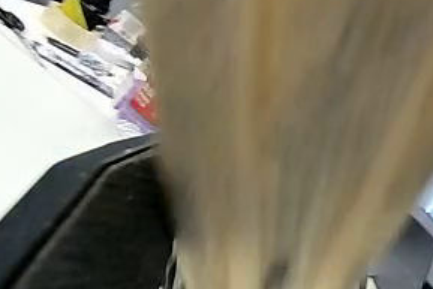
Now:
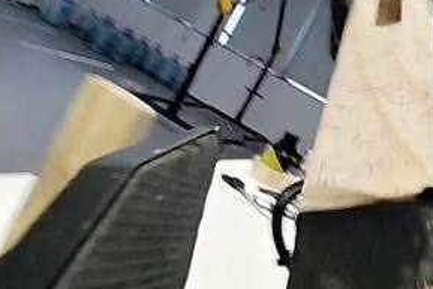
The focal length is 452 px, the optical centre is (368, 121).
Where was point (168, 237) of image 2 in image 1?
on the gripper
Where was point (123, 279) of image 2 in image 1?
on the gripper
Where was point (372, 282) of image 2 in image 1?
moved
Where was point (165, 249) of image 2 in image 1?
on the gripper
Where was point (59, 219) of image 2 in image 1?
on the gripper
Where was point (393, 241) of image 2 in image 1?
moved
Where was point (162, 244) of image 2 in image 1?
on the gripper
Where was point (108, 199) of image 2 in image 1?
on the gripper
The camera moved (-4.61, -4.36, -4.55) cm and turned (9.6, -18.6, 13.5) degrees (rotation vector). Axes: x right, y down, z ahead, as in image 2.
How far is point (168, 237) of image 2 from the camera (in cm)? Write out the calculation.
Match in image 1: it moves with the camera, so can't triangulate
Depth: about 7.8 cm
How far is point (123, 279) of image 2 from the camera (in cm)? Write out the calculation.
Match in image 1: it moves with the camera, so can't triangulate
Depth: about 6.5 cm
